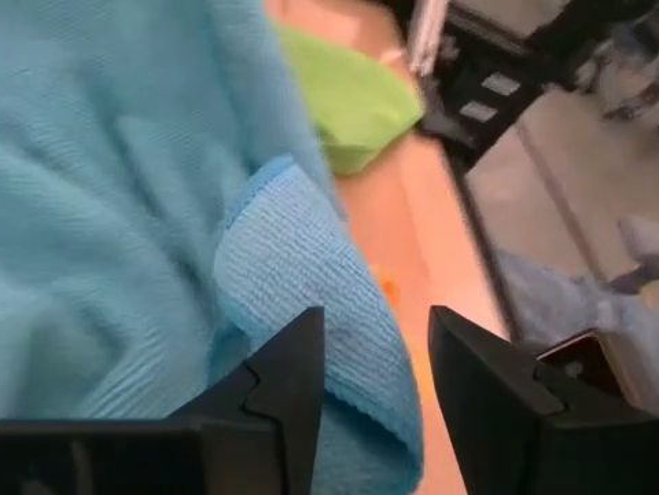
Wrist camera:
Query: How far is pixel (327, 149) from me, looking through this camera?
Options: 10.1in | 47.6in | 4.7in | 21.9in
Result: 10.1in
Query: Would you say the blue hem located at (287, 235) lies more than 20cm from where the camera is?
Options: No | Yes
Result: No
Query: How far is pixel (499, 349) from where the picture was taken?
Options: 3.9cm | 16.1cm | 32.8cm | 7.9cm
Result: 7.9cm
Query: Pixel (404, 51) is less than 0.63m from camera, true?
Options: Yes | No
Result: Yes
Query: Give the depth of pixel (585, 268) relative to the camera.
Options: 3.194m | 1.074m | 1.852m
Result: 1.852m
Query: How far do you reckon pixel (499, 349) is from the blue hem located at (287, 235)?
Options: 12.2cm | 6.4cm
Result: 6.4cm
